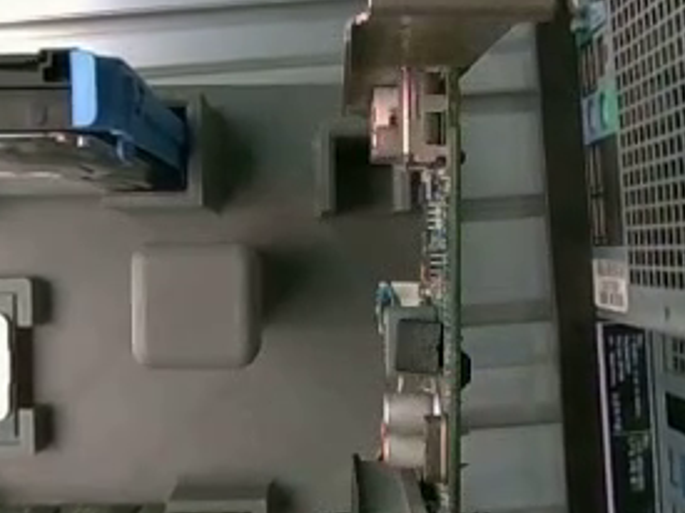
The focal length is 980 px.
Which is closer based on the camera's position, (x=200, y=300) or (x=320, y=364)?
(x=200, y=300)

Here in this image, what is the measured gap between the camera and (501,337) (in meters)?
0.374

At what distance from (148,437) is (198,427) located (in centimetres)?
1.9

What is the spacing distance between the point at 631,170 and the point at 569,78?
61mm

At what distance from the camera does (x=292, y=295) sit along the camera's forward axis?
368 millimetres

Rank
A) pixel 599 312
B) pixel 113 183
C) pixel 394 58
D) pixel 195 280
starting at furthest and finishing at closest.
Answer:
pixel 599 312 → pixel 113 183 → pixel 195 280 → pixel 394 58

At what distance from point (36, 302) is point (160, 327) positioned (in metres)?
0.151

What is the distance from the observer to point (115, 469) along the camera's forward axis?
0.367m

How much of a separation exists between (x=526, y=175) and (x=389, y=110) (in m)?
0.228

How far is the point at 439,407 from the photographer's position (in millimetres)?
153

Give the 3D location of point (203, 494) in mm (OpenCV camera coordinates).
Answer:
(-50, 86, 354)

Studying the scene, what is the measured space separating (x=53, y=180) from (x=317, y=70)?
0.124 meters

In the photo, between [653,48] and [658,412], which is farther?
[658,412]

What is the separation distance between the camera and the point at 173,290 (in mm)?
227

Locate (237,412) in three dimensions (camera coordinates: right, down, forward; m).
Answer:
(-0.039, 0.058, 0.368)

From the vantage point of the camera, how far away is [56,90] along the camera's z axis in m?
0.217

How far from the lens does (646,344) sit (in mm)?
354

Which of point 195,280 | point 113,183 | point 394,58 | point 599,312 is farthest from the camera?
point 599,312

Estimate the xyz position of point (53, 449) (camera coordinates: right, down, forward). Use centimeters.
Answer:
(-10.8, 7.2, 36.6)

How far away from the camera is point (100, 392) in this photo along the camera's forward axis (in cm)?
36.7

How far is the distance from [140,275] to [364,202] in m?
0.136

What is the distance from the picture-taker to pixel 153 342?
228 mm

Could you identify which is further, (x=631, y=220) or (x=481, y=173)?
(x=481, y=173)
